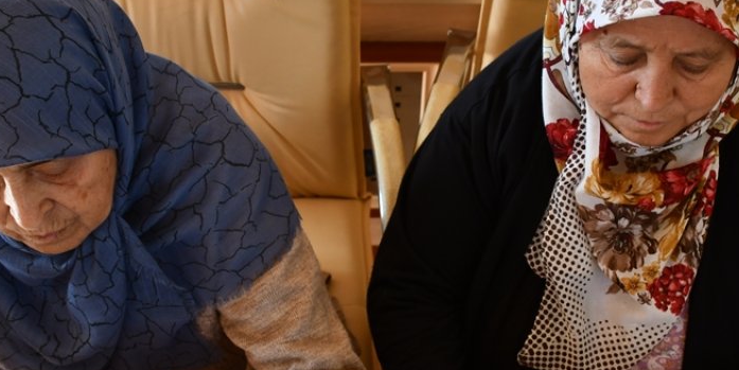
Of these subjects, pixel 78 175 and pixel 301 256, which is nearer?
pixel 78 175

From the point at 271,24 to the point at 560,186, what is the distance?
476mm

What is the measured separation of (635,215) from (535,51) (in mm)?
251

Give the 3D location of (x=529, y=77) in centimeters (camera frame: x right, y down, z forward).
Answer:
(21, -14, 136)

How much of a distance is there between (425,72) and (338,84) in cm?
54

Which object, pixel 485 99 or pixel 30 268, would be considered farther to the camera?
pixel 485 99

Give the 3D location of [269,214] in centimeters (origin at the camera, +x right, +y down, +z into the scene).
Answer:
(-11, 3, 119)

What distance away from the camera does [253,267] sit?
3.90ft

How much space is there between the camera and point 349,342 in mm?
1235

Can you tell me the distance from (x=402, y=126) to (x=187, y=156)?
116 cm

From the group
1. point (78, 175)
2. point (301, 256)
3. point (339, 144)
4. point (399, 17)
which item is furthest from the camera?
point (399, 17)

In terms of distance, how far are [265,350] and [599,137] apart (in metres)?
0.48

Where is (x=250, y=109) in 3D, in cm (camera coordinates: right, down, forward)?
(-18, -12, 161)

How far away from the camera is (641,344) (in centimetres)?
136

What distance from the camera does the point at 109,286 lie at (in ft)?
3.85

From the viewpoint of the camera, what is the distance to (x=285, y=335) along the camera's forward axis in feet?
3.96

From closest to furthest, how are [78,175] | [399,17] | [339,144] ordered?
[78,175], [339,144], [399,17]

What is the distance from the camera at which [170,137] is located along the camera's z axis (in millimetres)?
1152

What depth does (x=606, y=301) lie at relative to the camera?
1.37 metres

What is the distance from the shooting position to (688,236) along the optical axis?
1.34 m

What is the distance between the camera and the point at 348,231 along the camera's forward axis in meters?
1.70

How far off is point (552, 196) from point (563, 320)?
0.17 m

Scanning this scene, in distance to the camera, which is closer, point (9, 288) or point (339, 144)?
point (9, 288)
